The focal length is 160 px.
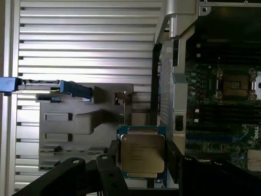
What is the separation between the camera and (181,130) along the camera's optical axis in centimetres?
19.9

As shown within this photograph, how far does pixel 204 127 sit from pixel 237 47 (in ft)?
0.625

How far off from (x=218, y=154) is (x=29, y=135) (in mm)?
435

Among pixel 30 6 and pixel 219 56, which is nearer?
pixel 219 56

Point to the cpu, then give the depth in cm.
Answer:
(142, 153), 14.1 cm

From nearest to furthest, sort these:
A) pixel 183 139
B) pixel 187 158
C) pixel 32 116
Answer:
pixel 187 158, pixel 183 139, pixel 32 116

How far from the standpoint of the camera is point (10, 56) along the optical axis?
1.258 feet

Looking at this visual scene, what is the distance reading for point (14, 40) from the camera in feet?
1.251

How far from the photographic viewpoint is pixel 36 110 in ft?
1.238

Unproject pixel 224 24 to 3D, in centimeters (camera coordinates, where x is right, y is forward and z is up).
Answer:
(15.8, 26.5, 12.6)

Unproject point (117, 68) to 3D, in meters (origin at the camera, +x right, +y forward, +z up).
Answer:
(-0.029, 0.373, 0.074)

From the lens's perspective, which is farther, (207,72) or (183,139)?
(207,72)

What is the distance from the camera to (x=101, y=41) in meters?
0.375

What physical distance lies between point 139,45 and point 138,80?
8.0 cm

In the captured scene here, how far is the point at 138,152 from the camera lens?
14.1 centimetres

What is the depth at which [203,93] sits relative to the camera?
0.349m

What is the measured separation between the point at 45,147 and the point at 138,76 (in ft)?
0.865

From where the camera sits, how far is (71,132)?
36.7cm
